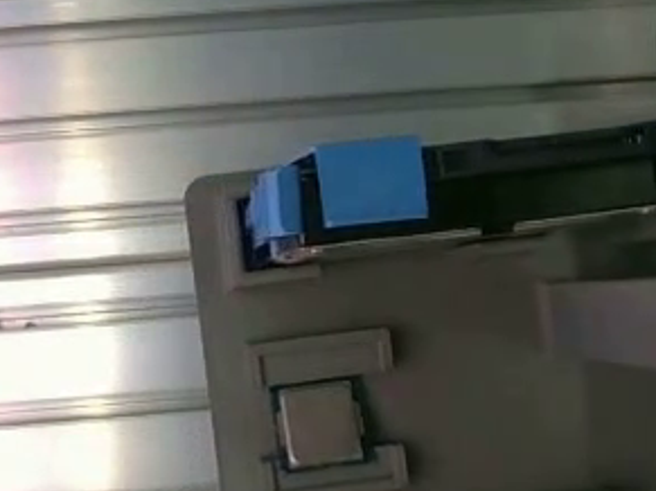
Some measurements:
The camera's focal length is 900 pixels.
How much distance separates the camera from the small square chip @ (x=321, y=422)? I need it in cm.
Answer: 36.2
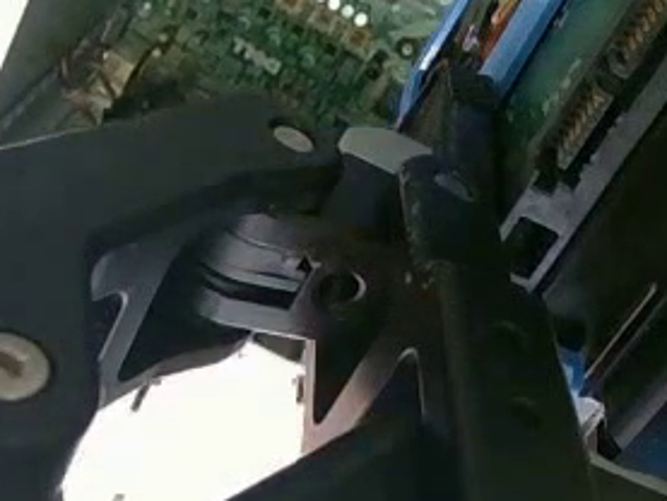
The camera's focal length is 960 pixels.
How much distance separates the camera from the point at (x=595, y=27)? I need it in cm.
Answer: 12.1
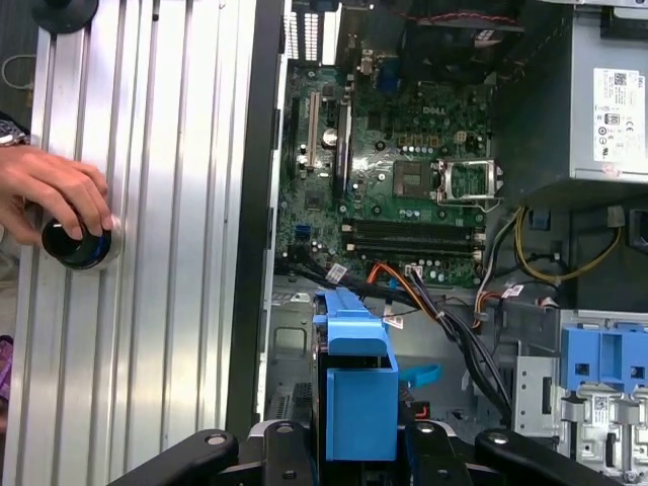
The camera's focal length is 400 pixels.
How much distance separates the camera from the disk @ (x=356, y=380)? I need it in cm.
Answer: 11.4
